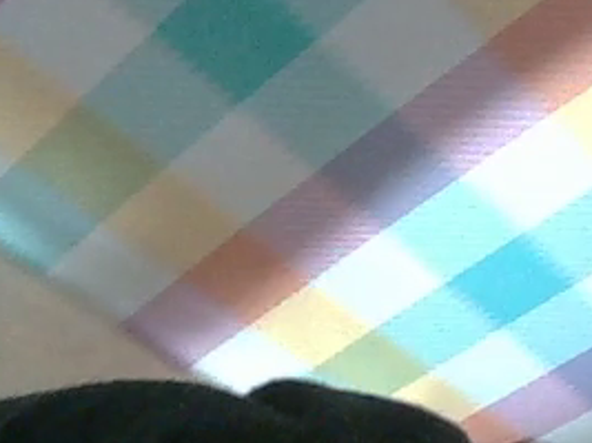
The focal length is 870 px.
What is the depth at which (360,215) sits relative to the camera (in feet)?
2.498

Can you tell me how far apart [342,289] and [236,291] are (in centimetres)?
9.9

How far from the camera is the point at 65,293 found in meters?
0.805

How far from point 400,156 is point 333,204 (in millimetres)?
75

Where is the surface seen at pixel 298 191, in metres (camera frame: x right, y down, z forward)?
(0.003, -0.026, 0.746)

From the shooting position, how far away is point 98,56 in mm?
670

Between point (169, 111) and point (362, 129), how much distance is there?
6.06 inches

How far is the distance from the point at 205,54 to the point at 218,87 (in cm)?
3.0

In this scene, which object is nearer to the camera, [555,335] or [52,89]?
[52,89]

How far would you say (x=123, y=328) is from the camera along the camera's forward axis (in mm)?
835

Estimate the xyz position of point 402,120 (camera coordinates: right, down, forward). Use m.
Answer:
(0.087, -0.081, 0.698)

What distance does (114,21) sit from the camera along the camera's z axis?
2.135ft

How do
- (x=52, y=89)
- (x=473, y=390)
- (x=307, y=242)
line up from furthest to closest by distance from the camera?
(x=473, y=390)
(x=307, y=242)
(x=52, y=89)

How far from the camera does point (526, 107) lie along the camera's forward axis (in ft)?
2.254

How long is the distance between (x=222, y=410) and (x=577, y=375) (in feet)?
2.845

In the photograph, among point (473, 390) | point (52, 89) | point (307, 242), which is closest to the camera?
point (52, 89)

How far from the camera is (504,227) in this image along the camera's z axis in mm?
766

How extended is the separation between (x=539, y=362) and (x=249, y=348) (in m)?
0.296

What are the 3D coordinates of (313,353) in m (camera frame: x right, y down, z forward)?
(0.019, 0.132, 0.873)

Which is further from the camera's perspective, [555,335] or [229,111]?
[555,335]

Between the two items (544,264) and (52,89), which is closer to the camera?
(52,89)

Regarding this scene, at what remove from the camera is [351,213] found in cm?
76.0

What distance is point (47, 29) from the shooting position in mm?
656
